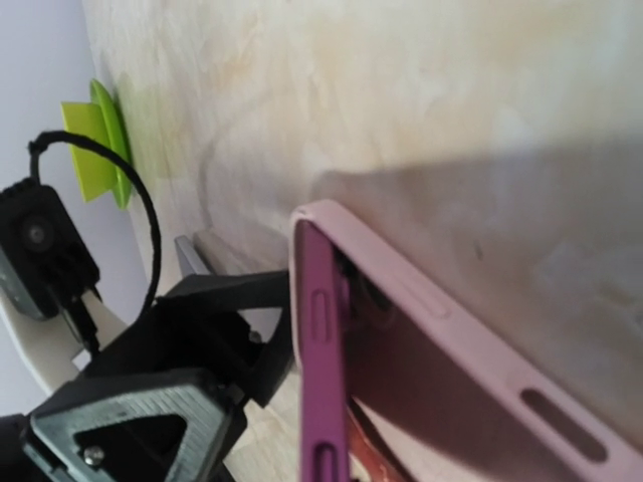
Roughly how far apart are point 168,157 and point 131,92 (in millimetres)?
116

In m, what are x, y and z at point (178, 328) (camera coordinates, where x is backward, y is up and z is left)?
(-0.222, -0.039, 0.061)

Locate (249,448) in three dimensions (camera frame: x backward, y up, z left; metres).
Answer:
(-0.393, -0.166, 0.054)

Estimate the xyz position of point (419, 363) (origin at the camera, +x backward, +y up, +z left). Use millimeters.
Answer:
(-124, -30, -25)

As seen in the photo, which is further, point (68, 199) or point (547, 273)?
point (68, 199)

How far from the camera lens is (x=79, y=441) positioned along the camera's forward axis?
15.9 cm

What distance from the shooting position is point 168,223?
41.7 centimetres

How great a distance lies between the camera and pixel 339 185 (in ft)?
0.484

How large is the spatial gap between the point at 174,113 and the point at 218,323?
0.470ft

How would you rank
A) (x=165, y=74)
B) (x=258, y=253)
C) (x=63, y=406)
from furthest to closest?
(x=165, y=74) > (x=258, y=253) > (x=63, y=406)

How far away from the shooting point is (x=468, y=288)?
10.9 centimetres

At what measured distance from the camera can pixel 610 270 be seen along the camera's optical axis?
0.076 meters

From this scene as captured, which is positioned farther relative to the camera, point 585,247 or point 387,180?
point 387,180

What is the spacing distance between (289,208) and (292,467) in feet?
0.594

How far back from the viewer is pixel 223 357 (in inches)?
8.64

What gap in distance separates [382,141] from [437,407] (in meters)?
0.068

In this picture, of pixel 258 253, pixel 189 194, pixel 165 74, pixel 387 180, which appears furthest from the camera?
pixel 189 194

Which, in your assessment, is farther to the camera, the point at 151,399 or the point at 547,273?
the point at 151,399

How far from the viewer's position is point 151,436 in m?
0.184

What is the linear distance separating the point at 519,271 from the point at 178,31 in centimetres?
21.9

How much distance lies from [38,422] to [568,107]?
7.12 inches

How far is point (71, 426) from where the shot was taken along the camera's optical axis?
156 millimetres

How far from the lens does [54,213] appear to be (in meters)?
0.198
